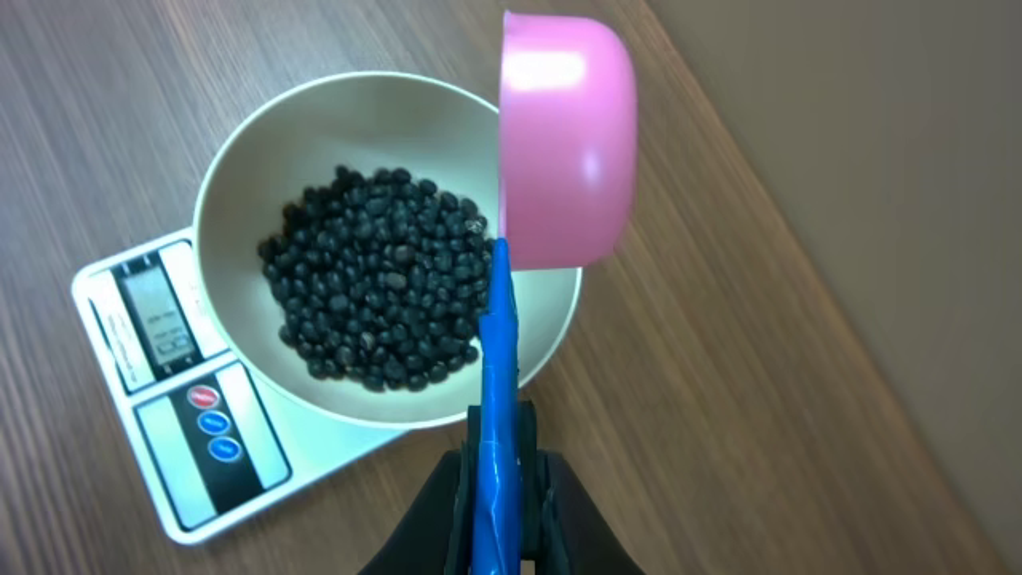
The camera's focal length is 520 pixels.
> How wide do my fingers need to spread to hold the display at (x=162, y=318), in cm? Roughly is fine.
2 centimeters
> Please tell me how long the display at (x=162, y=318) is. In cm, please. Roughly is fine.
5 centimeters
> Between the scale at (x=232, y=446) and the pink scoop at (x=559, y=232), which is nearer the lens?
the pink scoop
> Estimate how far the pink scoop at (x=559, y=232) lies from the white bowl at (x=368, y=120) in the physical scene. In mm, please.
172 millimeters
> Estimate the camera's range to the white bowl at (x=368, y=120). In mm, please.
269 millimeters
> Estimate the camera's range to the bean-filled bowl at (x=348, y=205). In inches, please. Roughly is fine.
11 inches
